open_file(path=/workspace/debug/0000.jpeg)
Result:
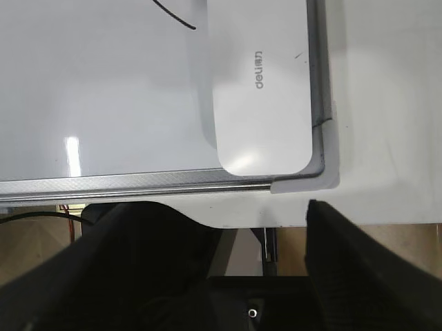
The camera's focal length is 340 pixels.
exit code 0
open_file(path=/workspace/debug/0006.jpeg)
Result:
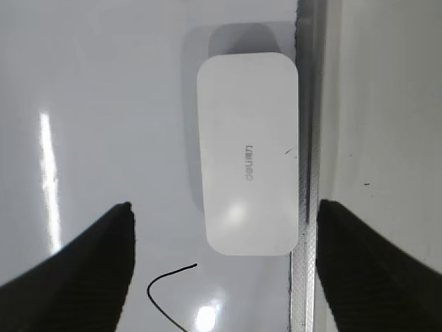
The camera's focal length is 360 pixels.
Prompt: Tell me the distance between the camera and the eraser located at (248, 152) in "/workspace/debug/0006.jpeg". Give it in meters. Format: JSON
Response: {"value_m": 0.213}

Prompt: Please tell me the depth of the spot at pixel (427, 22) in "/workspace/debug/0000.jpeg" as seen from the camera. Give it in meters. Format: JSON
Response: {"value_m": 0.228}

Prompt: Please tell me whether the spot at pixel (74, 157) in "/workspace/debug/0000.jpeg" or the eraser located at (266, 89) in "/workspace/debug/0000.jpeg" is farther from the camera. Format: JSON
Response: {"value": "spot at pixel (74, 157) in \"/workspace/debug/0000.jpeg\""}

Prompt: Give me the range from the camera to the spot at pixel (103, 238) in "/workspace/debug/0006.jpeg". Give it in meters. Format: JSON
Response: {"value_m": 0.094}

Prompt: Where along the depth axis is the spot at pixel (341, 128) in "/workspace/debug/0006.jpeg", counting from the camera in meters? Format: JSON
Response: {"value_m": 0.240}

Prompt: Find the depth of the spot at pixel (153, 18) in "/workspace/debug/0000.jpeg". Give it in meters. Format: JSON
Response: {"value_m": 0.247}

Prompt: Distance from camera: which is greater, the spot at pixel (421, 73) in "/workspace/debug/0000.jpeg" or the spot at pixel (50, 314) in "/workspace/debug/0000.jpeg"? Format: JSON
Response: {"value": "spot at pixel (421, 73) in \"/workspace/debug/0000.jpeg\""}

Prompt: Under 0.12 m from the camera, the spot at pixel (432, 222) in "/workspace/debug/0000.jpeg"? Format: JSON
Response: {"value": false}

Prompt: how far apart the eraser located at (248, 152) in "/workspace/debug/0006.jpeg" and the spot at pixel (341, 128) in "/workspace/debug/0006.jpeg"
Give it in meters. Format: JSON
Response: {"value_m": 0.072}

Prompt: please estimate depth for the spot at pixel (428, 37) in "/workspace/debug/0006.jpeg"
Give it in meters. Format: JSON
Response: {"value_m": 0.218}

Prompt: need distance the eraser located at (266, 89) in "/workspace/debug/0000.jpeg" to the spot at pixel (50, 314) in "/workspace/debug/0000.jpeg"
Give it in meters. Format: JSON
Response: {"value_m": 0.169}

